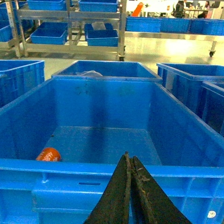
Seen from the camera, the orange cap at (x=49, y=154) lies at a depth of 40.7cm.
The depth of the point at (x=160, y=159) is 45.5cm.
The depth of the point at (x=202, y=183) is 18.1cm.
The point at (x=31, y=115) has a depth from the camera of 39.3cm.
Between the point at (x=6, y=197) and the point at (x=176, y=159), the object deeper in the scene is the point at (x=176, y=159).
